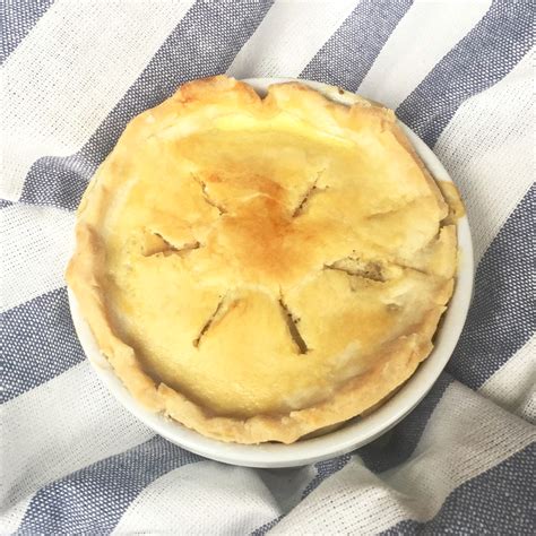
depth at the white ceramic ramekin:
0.363m
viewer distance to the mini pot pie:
0.370m
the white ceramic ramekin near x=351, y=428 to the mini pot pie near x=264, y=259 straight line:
0.056m
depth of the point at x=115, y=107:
0.415m
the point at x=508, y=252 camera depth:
0.396m
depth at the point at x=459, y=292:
0.378m
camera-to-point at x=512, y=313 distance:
0.390m
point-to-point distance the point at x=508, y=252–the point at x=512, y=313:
0.020m
